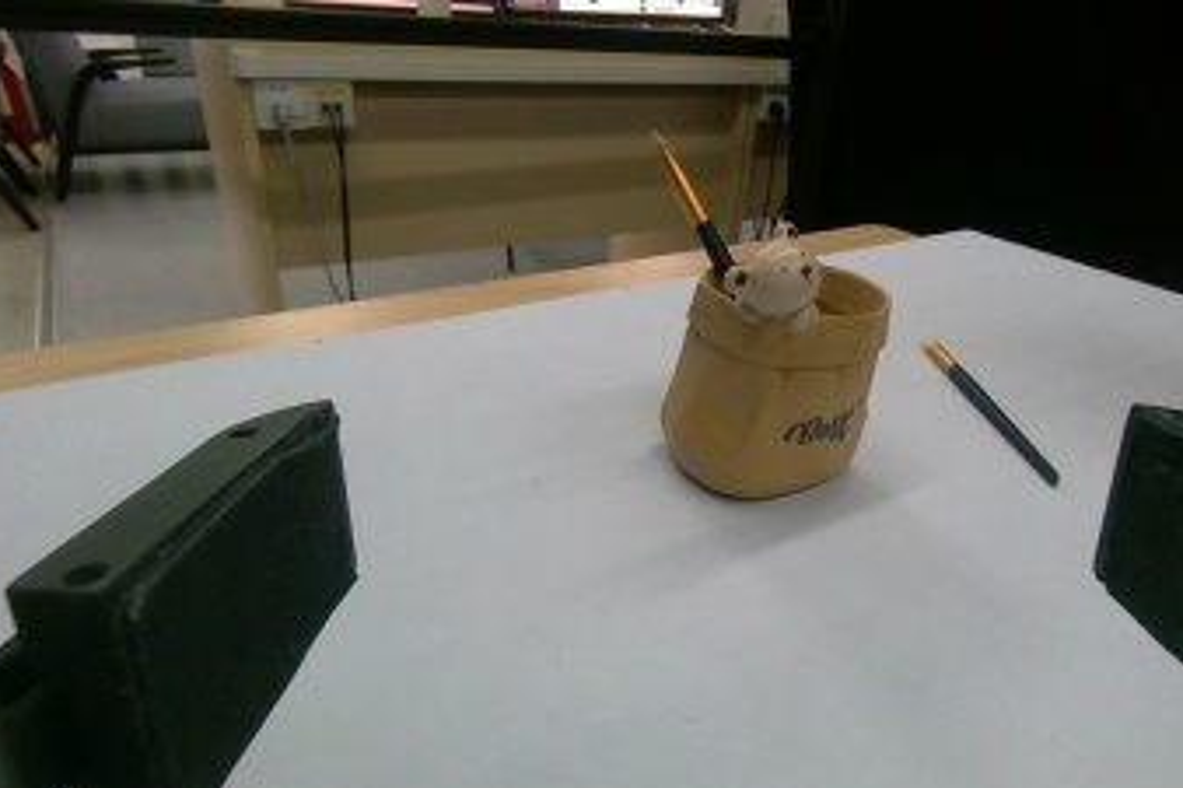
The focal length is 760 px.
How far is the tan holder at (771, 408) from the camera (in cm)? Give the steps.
True size ≈ 7.4 cm
Edge pixels: (681, 358), (865, 402)
Apparent size = √((865 − 681)² + (402 − 358)²) = 189 px
Depth = focal length × true size ÷ apparent size = 760 × 7.4 ÷ 189 = 29.8 cm
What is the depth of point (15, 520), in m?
0.262
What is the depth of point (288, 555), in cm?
7.8
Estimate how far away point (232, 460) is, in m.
0.075
